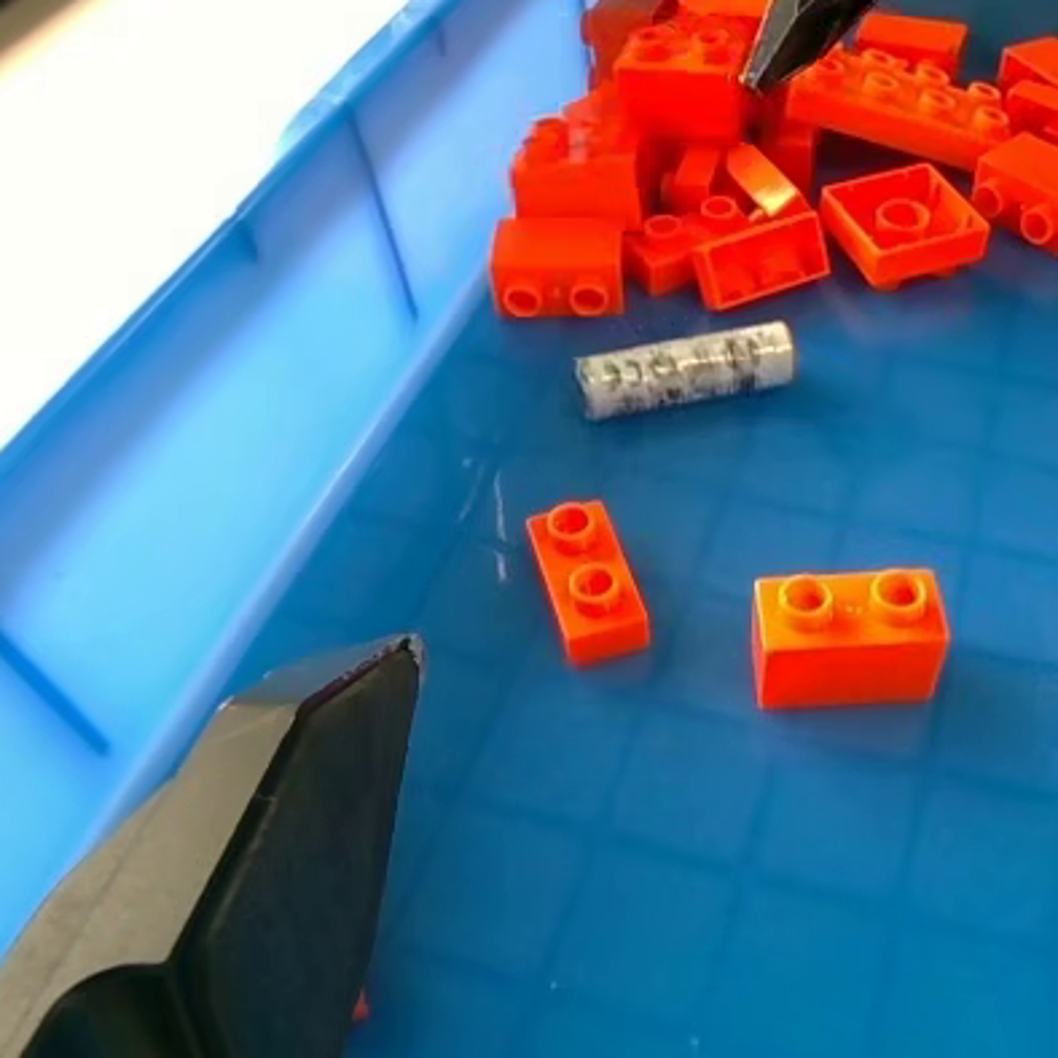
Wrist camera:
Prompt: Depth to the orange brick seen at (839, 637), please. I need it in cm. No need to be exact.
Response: 17

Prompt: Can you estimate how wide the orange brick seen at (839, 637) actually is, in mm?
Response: 32

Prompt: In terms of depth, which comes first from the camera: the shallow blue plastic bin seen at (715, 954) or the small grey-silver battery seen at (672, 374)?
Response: shallow blue plastic bin

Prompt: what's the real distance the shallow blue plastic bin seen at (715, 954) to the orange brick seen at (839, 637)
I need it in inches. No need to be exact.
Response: 2

